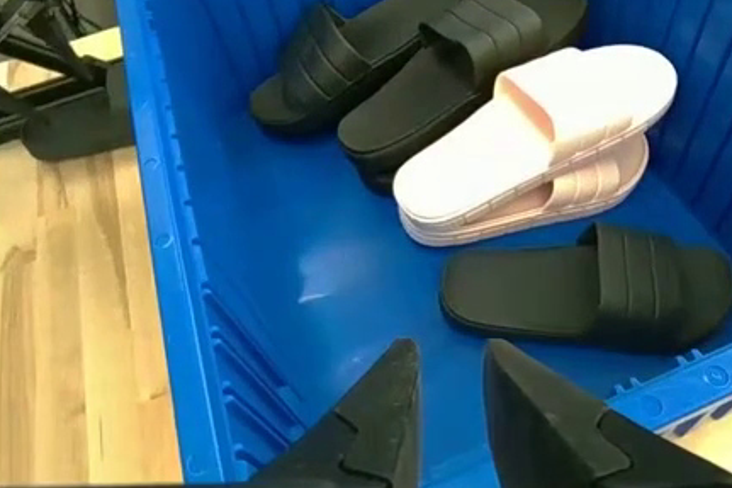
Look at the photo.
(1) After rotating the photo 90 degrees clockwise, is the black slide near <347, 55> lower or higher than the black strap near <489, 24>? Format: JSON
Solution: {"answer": "higher"}
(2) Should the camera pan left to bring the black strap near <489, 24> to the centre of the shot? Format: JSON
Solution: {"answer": "no"}
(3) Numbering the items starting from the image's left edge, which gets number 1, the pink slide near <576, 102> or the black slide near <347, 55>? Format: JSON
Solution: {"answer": "the black slide"}
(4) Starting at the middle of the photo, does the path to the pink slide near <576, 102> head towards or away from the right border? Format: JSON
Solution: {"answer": "towards"}
